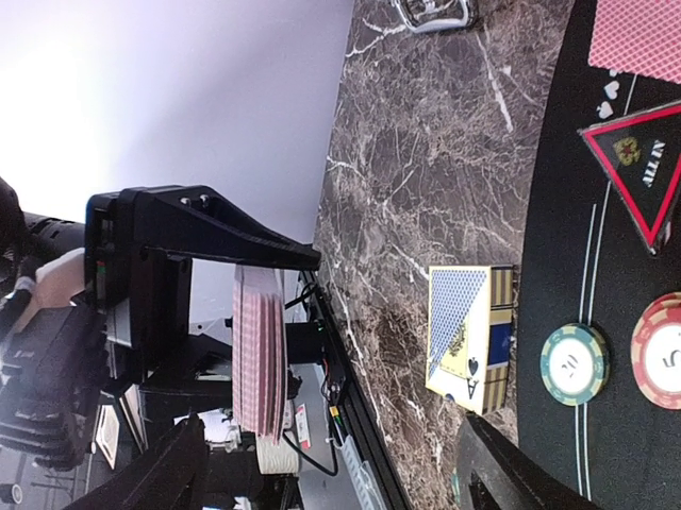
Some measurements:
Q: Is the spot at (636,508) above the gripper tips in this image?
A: no
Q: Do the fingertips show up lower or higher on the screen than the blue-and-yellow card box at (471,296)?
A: lower
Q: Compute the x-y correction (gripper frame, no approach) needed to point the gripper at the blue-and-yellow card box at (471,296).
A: right by 8.4 cm; down by 2.4 cm
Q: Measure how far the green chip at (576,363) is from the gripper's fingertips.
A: 12.6 cm
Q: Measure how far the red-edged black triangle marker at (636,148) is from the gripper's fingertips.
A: 15.7 cm
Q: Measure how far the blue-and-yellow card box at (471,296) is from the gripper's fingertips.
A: 14.3 cm
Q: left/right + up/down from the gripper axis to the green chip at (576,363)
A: right by 11.6 cm; down by 2.0 cm
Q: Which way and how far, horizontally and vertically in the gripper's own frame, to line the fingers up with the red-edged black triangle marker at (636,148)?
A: right by 12.4 cm; up by 8.0 cm
